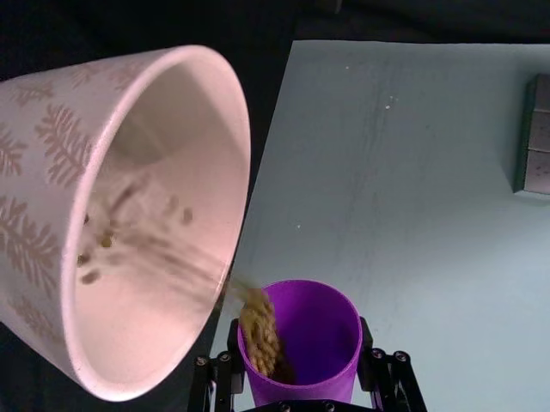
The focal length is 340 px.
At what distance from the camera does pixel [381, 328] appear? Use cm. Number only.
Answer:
69.4
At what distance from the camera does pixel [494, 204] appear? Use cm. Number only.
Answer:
70.5
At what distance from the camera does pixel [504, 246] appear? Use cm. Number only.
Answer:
68.7
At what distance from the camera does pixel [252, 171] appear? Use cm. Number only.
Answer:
45.1
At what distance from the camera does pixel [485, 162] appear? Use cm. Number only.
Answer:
72.4
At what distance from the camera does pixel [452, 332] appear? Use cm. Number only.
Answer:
67.1
